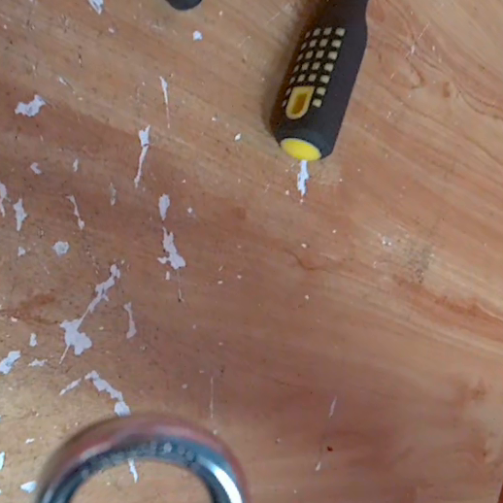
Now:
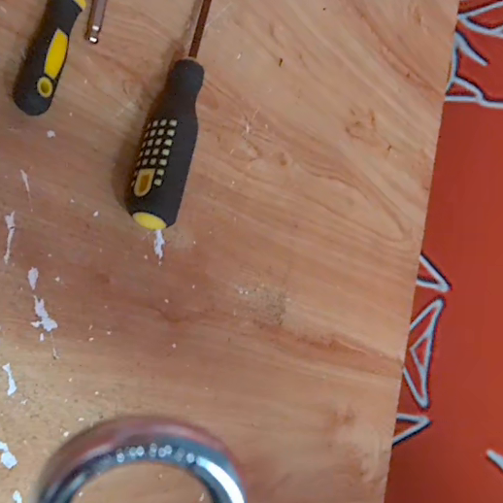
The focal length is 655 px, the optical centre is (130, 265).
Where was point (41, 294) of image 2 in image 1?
[171, 226]
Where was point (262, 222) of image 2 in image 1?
[416, 163]
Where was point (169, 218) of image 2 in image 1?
[325, 148]
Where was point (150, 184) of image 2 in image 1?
[307, 106]
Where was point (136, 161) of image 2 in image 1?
[289, 77]
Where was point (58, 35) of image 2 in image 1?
out of view
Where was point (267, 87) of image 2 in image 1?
[440, 0]
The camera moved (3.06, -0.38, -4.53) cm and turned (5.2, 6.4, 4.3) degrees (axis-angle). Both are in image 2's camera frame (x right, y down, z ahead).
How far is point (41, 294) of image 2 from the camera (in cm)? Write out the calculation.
In image 1: (171, 226)
Lens distortion: small
Corrected for the turn = (171, 226) rotated by (-5.2, -6.4, -4.3) degrees = (97, 285)
Disparity in x = 97 − 41 = 56 px
Pixels from centre = 97 − 130 = -33 px
Depth = (focal length × move right − pixels from centre × move ahead) / disparity = (655 × 3.06 − (-33) × (-4.53)) / 56 = (2004.3 − 149.49) / 56 = 1854.81 / 56 = 33.1 cm
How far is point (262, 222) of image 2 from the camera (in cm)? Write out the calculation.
In image 1: (416, 163)
Lens distortion: small, but non-square pixels can throw off triangulation
Depth by eye ≈ 45.7 cm
